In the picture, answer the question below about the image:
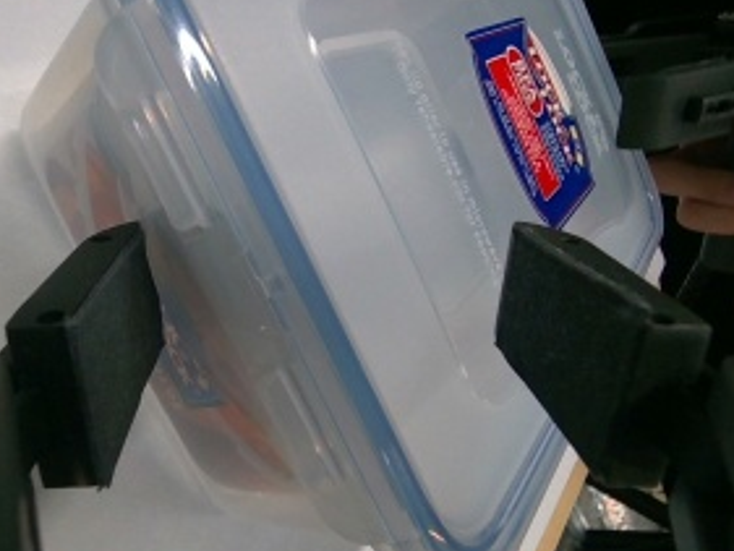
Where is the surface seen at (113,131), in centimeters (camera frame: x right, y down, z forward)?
(-3.8, -2.1, 8.0)

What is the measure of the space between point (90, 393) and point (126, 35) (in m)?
0.046

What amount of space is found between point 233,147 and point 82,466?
0.139 feet

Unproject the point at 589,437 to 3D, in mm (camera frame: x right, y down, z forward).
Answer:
(27, 20, 74)

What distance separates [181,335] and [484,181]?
0.062m

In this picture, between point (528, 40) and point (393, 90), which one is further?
point (528, 40)

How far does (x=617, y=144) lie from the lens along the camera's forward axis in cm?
19.4

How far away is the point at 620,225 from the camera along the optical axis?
6.92 inches

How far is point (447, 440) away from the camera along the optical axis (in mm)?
85

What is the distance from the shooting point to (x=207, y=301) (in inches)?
3.26

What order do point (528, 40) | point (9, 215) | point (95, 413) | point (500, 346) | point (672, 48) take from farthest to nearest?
point (672, 48)
point (528, 40)
point (9, 215)
point (500, 346)
point (95, 413)

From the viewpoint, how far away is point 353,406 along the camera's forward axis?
74 millimetres

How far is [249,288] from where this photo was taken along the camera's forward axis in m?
0.074

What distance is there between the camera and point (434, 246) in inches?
3.69

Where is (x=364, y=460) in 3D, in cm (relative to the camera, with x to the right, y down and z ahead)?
(-0.1, 2.5, 7.6)

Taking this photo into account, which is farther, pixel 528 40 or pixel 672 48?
pixel 672 48

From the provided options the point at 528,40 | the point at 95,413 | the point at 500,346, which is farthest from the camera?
the point at 528,40

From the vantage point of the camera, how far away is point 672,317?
0.068 meters

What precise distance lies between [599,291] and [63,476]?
69 mm

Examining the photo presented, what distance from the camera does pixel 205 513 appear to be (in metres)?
0.132

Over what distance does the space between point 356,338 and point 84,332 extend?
34 millimetres

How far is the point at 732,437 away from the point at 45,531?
115mm

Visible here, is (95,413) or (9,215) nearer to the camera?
(95,413)
